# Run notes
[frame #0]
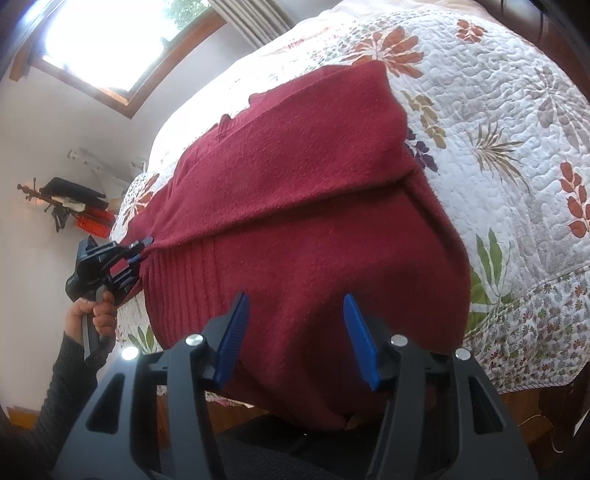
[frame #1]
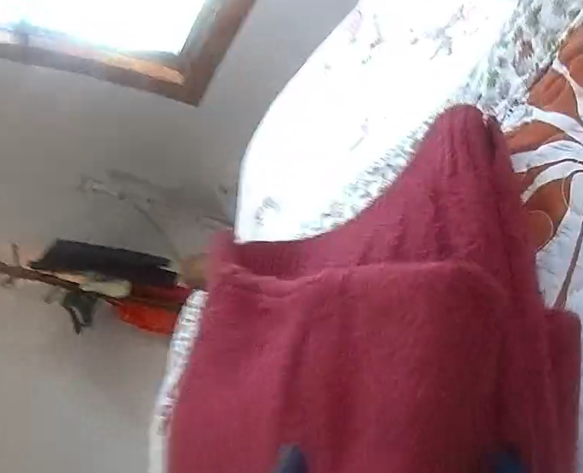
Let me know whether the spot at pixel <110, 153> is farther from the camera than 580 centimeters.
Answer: no
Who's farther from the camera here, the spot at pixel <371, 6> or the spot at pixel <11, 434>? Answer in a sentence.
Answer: Between the spot at pixel <371, 6> and the spot at pixel <11, 434>, the more distant from the lens is the spot at pixel <11, 434>.
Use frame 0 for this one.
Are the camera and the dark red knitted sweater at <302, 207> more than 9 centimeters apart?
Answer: yes
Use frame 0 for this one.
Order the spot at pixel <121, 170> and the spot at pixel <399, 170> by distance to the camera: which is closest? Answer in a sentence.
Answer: Comparing the spot at pixel <121, 170> with the spot at pixel <399, 170>, the nearer to the camera is the spot at pixel <399, 170>.
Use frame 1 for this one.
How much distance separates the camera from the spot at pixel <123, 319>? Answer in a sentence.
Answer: The spot at pixel <123, 319> appears at a camera distance of 247.5 centimeters.
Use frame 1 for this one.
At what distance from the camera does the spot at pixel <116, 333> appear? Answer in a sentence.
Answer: The spot at pixel <116, 333> has a depth from the camera of 252.3 centimeters.
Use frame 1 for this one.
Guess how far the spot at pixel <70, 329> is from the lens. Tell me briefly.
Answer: The spot at pixel <70, 329> sits 242.9 centimeters from the camera.
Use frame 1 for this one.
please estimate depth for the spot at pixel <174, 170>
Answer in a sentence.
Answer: The camera depth at the spot at pixel <174, 170> is 272.5 centimeters.
